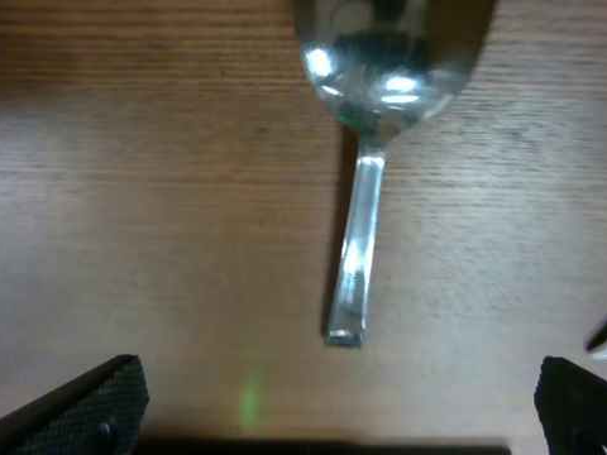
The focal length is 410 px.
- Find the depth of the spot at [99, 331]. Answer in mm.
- approximately 203 millimeters
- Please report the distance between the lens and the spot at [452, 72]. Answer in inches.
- approximately 3.6 inches
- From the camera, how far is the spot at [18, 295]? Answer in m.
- approximately 0.186 meters
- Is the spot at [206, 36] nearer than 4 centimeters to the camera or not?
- no
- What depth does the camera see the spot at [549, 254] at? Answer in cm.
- approximately 14.7 centimeters
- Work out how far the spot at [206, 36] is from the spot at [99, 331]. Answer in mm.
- approximately 157 millimeters
